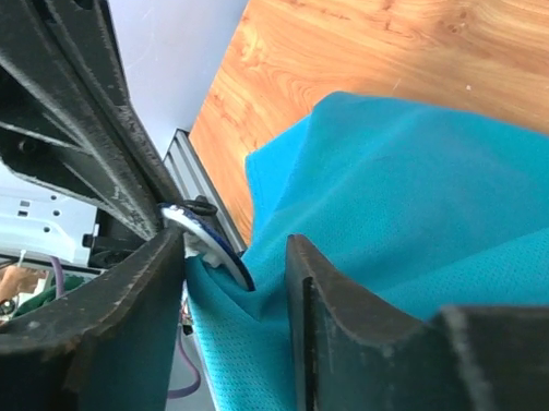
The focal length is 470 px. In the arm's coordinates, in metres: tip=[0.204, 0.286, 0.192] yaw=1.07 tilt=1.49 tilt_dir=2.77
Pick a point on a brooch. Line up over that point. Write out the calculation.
Brooch: pixel (215, 244)
Going straight down, the gripper lands at: (542, 316)
Offset right in the image ≈ 0.003 m
Offset up in the image ≈ -0.006 m (measured in the arm's xy plane; from this camera angle, the point appears above the landing spot)
Image right, in the arm's axes = (cos(yaw), sin(yaw)) = (cos(1.07), sin(1.07)) = (0.480, 0.877)
Image up, in the arm's axes = (-sin(yaw), cos(yaw)) = (-0.877, 0.480)
Move = offset right × image right + offset up × image up = 0.003 × (0.480, 0.877) + (-0.006) × (-0.877, 0.480) = (0.007, 0.000) m
New position = tip + move = (0.204, 0.286) + (0.007, 0.000) = (0.211, 0.286) m
Distance to move = √(0.007² + 0.000²) = 0.007 m
Already lined up (within 0.02 m)? 0.007 < 0.02, so yes
